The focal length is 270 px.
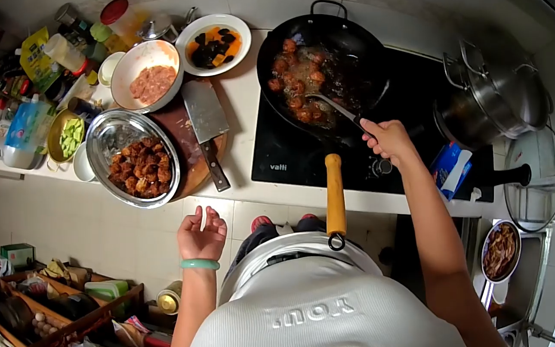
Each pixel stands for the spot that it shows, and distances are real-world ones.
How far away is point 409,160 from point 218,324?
367mm

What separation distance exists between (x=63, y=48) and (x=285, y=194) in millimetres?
791

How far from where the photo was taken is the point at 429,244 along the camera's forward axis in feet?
1.227

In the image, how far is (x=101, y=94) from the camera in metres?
0.720

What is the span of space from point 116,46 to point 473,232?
4.471 ft

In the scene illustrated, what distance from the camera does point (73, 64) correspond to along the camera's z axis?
60.2 centimetres

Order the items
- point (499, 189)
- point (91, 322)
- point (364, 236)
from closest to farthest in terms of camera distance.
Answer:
point (499, 189)
point (91, 322)
point (364, 236)

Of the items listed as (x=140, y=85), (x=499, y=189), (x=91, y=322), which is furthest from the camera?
(x=91, y=322)

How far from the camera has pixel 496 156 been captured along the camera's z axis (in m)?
0.684

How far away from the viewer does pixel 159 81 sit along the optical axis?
2.031 ft

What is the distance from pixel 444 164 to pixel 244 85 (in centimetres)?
58.9

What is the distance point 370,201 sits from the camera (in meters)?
0.633

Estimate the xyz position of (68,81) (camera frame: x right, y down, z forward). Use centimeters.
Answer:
(-72.5, -33.4, 66.9)

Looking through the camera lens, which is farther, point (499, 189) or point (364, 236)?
point (364, 236)

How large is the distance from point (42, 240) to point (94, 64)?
1787 millimetres

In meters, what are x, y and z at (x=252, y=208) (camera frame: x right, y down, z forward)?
(-0.138, 0.195, 1.462)

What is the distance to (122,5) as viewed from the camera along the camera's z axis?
0.502 meters

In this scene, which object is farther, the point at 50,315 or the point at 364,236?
the point at 364,236

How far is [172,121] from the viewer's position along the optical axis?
649mm

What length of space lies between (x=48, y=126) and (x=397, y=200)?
1.122 m

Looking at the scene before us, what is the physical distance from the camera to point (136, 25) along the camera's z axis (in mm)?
604

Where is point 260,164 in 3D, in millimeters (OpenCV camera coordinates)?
(-43, -22, 662)
